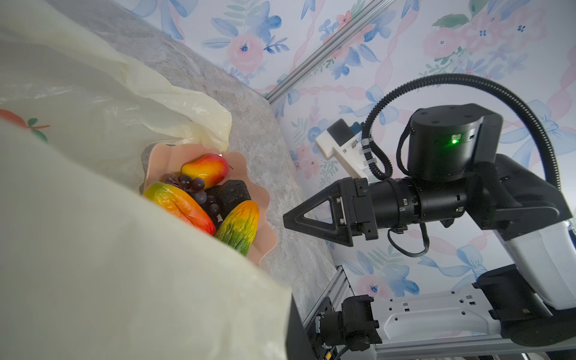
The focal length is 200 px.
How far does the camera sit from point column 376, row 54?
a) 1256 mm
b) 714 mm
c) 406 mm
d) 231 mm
b)
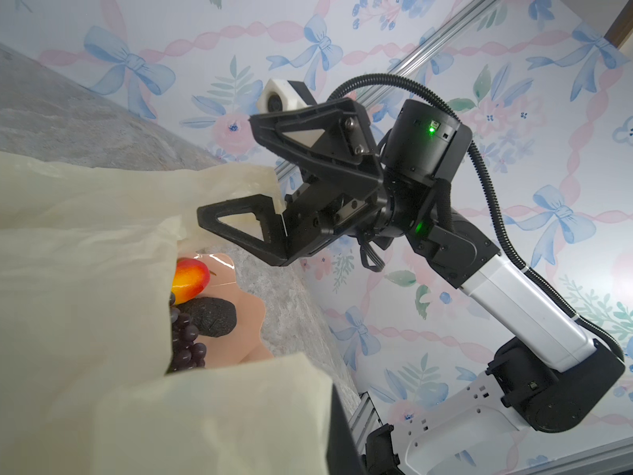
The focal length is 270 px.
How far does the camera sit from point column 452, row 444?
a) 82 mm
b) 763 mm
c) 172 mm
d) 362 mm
d)
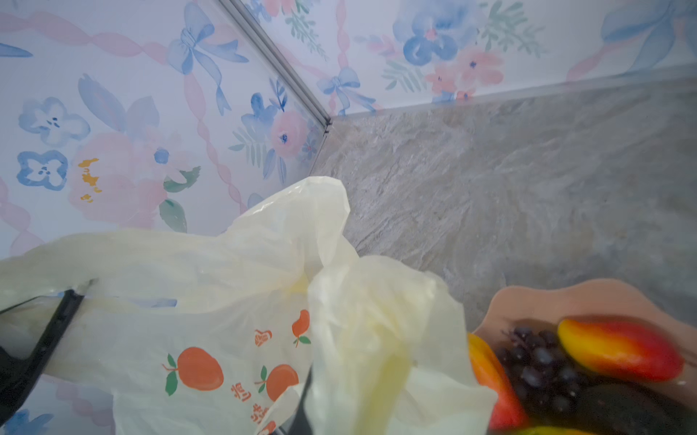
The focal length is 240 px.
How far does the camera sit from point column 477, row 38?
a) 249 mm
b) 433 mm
b)
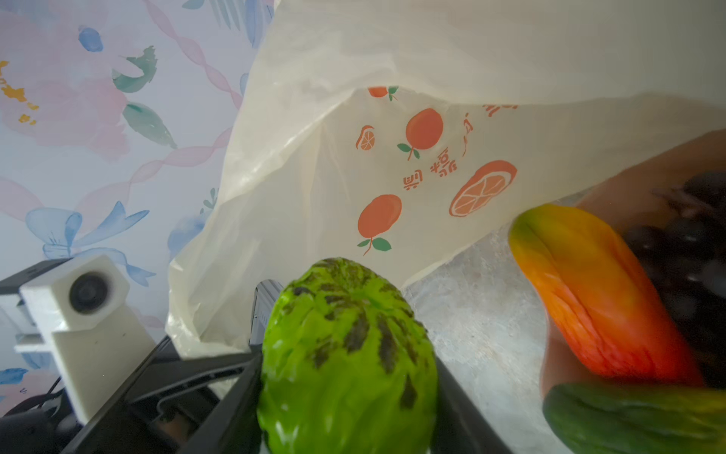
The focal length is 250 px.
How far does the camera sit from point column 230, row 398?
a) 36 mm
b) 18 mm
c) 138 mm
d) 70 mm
d)
